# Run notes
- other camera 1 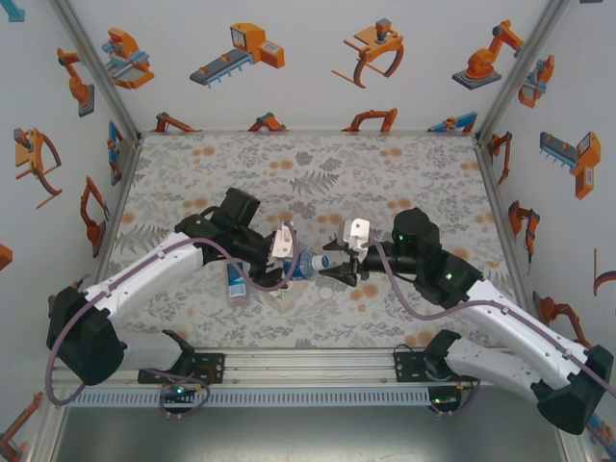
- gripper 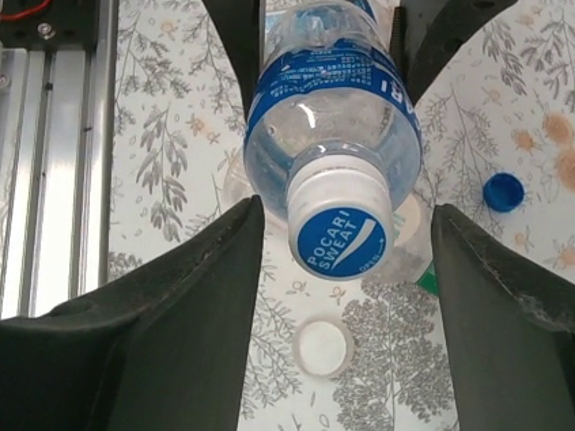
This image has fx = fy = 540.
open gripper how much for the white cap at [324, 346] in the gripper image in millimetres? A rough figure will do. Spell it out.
Forty-one millimetres.
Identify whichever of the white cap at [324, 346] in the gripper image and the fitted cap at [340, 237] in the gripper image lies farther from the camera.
The white cap.
